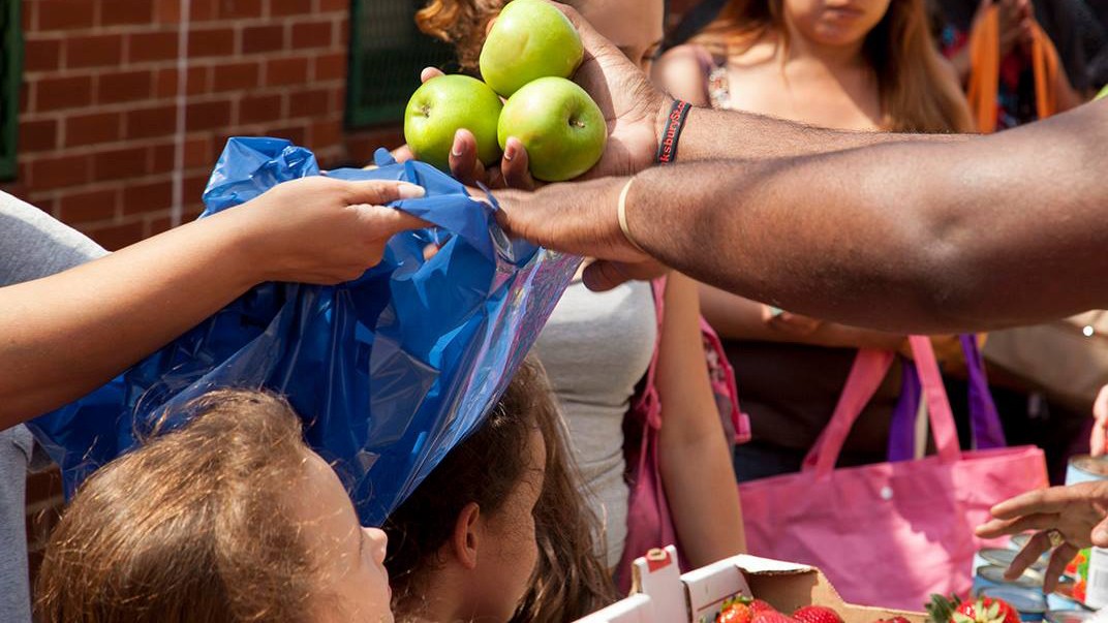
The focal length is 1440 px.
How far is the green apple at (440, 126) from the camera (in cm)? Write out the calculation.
Endpoints: (403, 122), (498, 122)
True size ~ 14.1 cm
Size in pixels = 498 - 403 = 95 px
Distance from the camera = focal length * true size / size in pixels = 1440 * 14.1 / 95 = 213.7 cm
